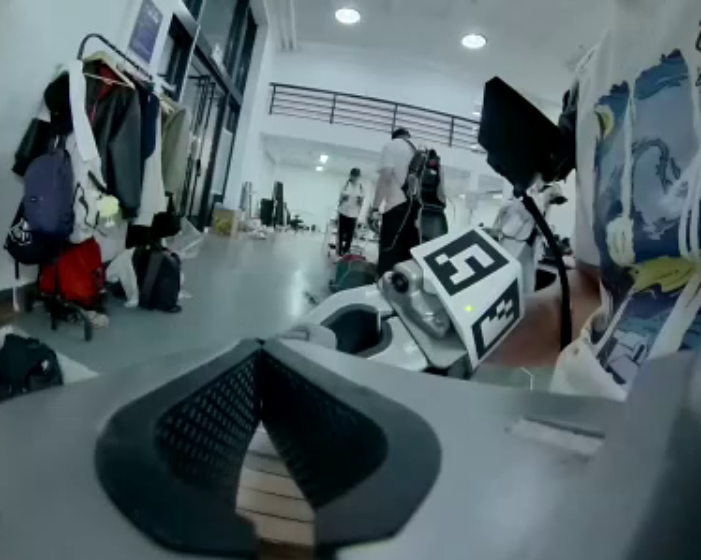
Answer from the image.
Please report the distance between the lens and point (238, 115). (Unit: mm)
4318 mm
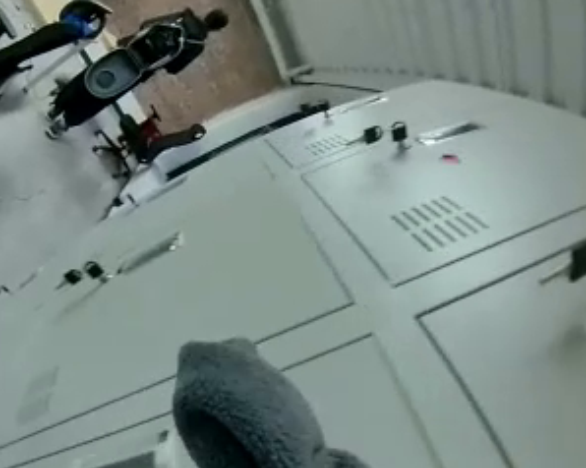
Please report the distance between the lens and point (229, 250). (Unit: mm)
325 mm
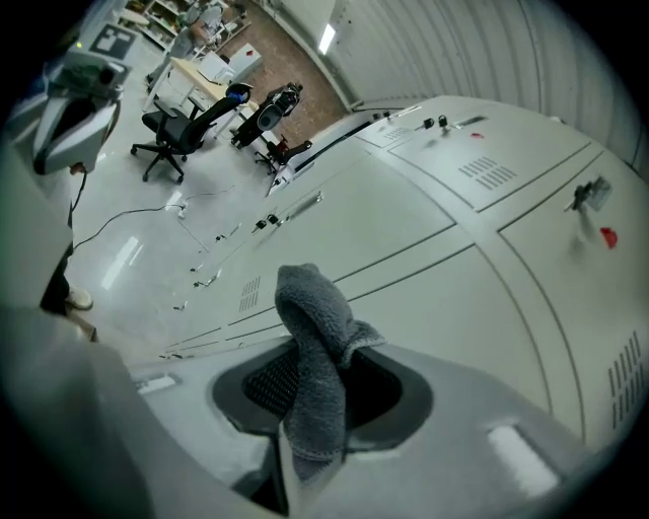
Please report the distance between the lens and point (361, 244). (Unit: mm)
196 mm
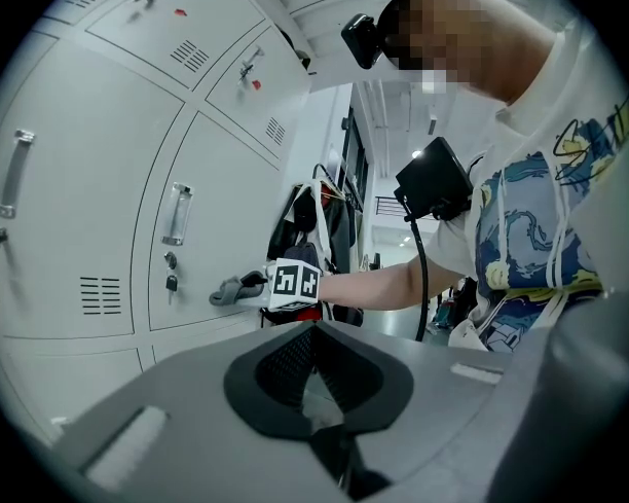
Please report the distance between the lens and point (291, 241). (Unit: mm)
1108 mm
